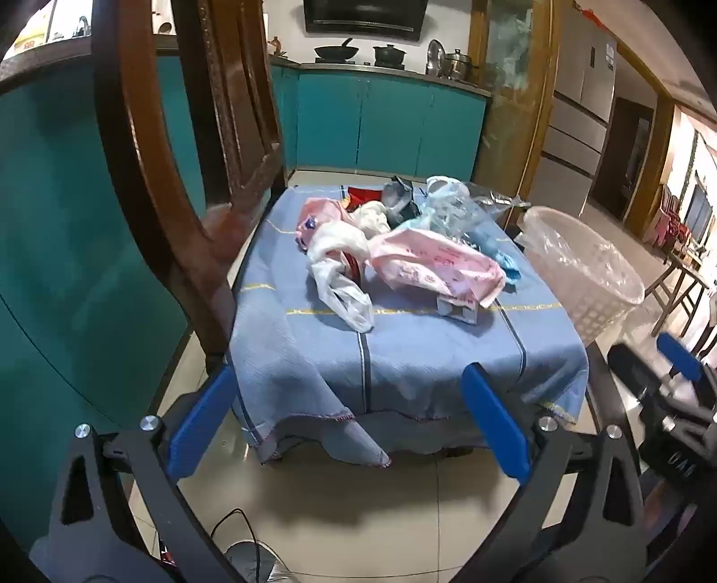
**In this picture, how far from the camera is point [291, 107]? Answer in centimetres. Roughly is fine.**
136 cm

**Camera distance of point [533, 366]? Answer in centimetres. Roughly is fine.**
23 cm

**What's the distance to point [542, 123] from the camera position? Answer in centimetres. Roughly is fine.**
93 cm

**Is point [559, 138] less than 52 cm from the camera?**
no

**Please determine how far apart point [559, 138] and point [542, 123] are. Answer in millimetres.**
659 mm

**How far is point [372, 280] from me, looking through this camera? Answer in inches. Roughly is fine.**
12 in

